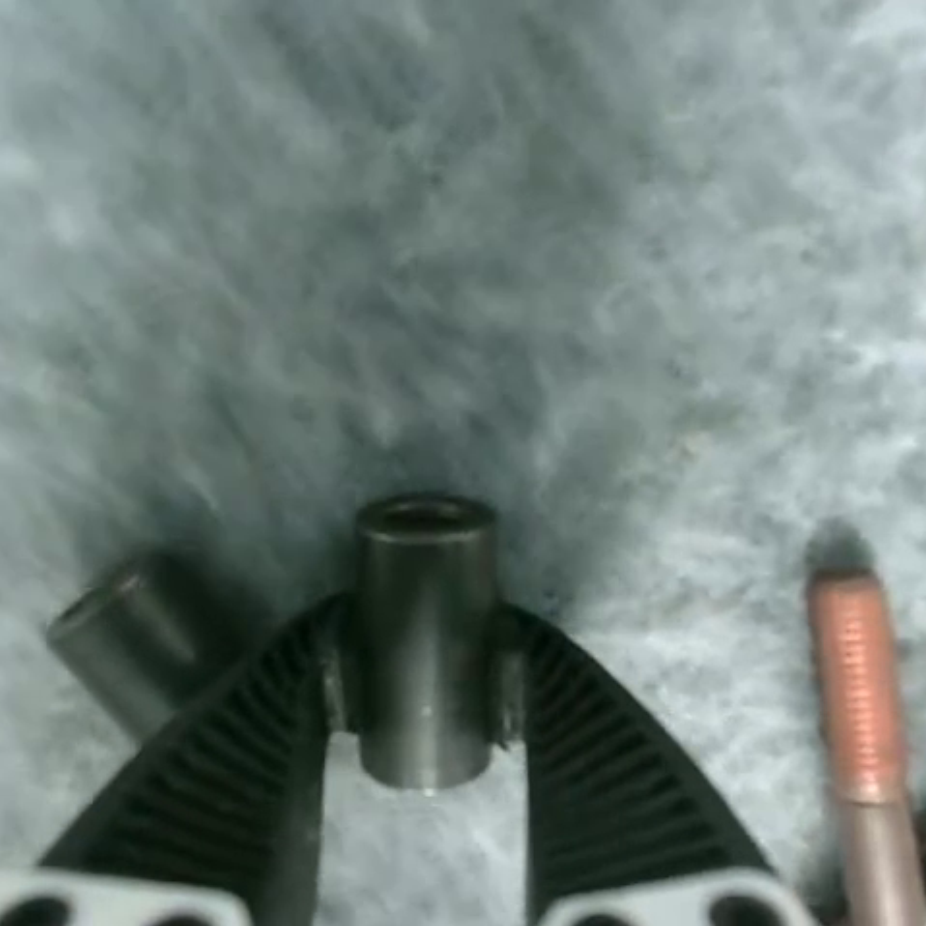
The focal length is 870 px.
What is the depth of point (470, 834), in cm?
12.8
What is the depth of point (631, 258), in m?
0.104
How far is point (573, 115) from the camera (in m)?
0.099
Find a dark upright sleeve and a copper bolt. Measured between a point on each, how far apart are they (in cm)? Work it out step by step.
Dark upright sleeve: at (424, 578), depth ≈ 10.0 cm
Copper bolt: at (853, 694), depth ≈ 11.1 cm
Difference in the image plane ≈ 5.6 cm
Depth difference = 11.1 - 10.0 = 1.1 cm
Straight-line distance = √(difference in the image plane² + depth difference²) = √(5.6² + 1.1²) = 5.7 cm
